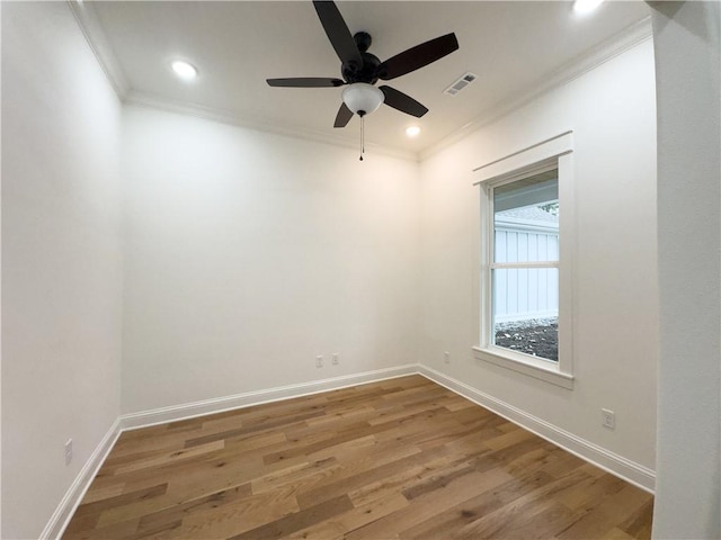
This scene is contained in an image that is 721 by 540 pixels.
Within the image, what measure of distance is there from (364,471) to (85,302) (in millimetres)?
2157

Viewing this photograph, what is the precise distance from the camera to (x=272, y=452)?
2119mm

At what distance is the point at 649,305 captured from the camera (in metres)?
1.76

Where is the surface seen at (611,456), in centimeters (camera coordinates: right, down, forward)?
(171, 128, 190)

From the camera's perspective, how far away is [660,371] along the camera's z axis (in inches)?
30.6

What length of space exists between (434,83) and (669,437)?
103 inches

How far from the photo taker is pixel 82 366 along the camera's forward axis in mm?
1757

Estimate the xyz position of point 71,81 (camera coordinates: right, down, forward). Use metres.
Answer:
(-1.71, -1.11, 1.64)

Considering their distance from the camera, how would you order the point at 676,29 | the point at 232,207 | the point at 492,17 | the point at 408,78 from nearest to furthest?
1. the point at 676,29
2. the point at 492,17
3. the point at 408,78
4. the point at 232,207

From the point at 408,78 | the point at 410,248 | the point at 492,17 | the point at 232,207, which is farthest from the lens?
the point at 410,248

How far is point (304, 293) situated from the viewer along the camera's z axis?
123 inches

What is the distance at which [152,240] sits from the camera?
2.53 metres

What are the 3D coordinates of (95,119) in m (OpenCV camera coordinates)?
(-1.84, -1.04, 1.93)

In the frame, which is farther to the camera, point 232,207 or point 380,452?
point 232,207

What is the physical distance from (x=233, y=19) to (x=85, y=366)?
2.42 metres

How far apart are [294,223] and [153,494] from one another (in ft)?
7.91

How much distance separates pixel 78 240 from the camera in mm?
1715

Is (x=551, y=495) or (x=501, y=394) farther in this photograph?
(x=501, y=394)

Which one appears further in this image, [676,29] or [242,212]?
[242,212]

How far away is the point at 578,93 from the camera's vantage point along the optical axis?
2.13 metres

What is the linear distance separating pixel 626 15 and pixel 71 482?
4.31 meters

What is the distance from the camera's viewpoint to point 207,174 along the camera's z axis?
2727mm

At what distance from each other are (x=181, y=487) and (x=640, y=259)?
3.29m
